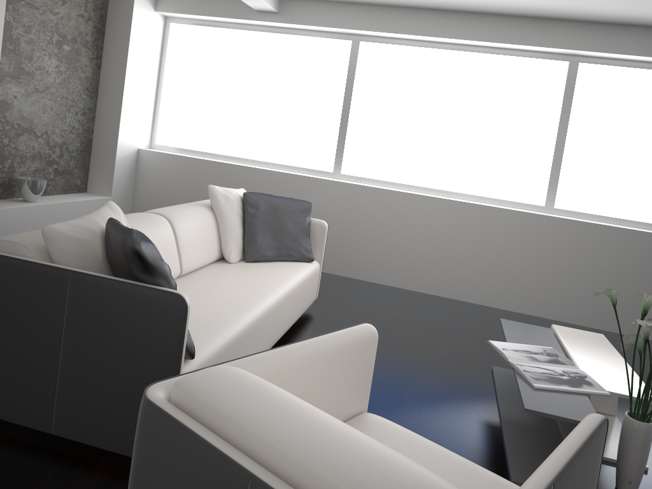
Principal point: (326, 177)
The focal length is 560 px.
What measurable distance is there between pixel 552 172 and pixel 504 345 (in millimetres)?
2471

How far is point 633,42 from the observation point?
4537 mm

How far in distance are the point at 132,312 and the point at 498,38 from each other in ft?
13.0

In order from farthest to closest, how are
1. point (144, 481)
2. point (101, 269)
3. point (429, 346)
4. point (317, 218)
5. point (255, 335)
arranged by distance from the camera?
point (317, 218)
point (429, 346)
point (255, 335)
point (101, 269)
point (144, 481)

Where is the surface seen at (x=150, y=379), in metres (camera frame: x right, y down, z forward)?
(-0.60, 0.69, 1.92)

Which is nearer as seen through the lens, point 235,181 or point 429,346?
point 429,346

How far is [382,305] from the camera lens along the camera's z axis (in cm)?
444

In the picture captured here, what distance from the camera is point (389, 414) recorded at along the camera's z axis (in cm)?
265

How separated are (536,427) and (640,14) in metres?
3.15

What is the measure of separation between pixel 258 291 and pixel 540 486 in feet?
6.87

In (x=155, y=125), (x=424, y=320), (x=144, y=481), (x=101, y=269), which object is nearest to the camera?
(x=144, y=481)

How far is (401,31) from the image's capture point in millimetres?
5019

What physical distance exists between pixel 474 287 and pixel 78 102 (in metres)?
3.97

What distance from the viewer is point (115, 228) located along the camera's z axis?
7.20ft

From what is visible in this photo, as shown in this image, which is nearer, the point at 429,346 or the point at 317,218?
the point at 429,346

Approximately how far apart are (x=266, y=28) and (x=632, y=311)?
13.6 feet

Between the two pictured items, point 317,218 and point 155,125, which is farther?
point 155,125

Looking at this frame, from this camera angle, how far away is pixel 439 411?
2756mm

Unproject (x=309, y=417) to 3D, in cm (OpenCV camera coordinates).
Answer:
(-3, 47, 109)

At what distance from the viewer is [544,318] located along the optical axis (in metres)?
4.78

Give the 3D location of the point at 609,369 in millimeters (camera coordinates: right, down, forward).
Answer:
(1403, 954, 2779)

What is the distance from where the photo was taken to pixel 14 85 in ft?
14.6

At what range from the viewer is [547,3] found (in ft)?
14.0
